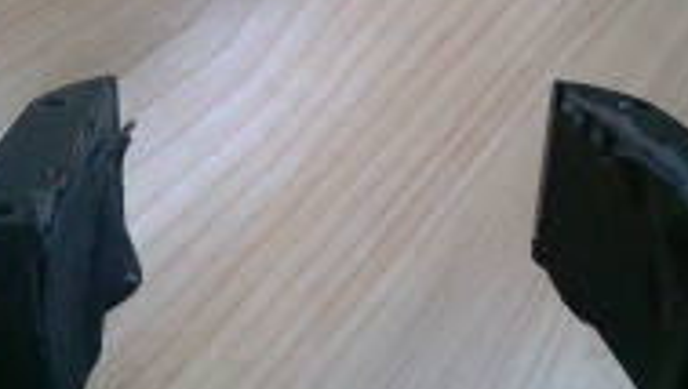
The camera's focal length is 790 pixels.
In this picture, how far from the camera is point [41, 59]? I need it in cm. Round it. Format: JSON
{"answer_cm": 16}
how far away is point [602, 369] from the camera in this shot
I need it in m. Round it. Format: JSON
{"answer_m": 0.21}
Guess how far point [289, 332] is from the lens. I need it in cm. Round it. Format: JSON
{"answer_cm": 17}
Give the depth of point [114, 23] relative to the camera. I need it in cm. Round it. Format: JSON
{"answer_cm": 17}
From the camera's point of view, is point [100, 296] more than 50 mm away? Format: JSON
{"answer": true}
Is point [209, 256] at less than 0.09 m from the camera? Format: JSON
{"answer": false}
